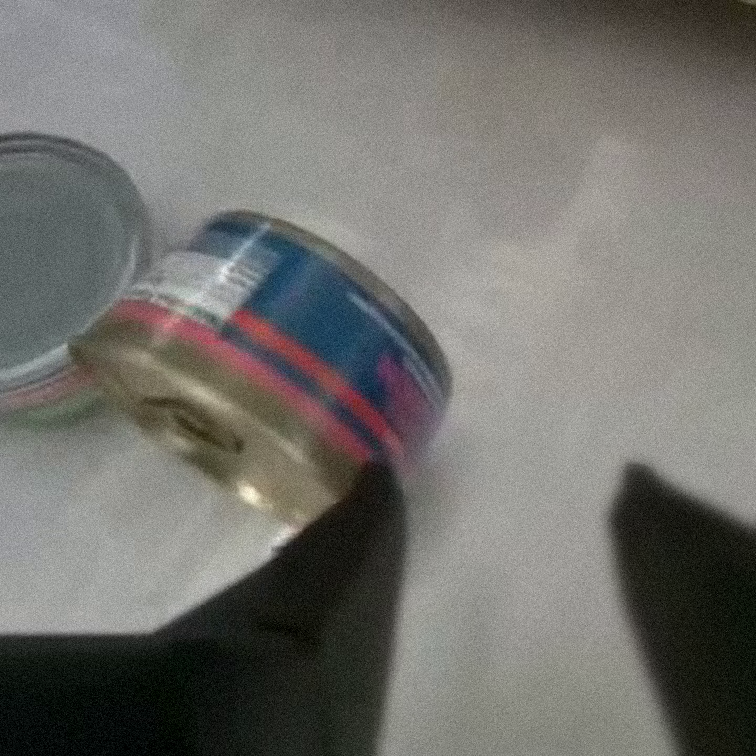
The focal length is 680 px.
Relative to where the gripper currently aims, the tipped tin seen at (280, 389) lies 41 mm to the left and 10 mm up.
